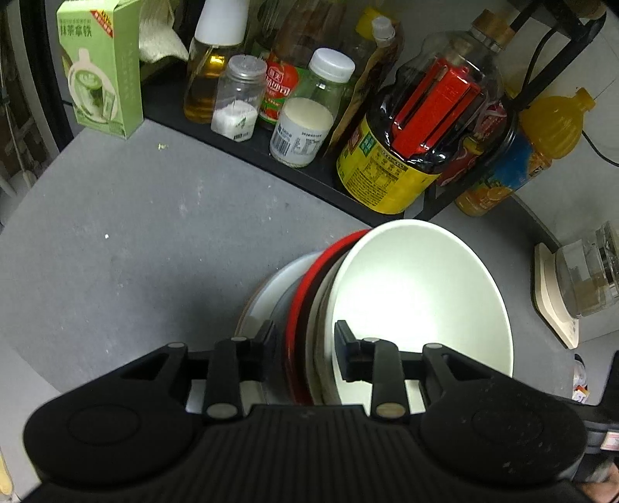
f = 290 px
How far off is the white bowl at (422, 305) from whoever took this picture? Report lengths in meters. About 0.205 m from the camera.
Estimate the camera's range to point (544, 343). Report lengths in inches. About 15.8 in.
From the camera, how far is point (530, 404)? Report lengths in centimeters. It's about 5.0 cm away.
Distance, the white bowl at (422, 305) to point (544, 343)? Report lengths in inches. They're about 17.6 in apart.
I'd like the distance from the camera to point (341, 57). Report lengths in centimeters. I'd say 22.3 cm.
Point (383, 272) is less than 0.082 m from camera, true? No
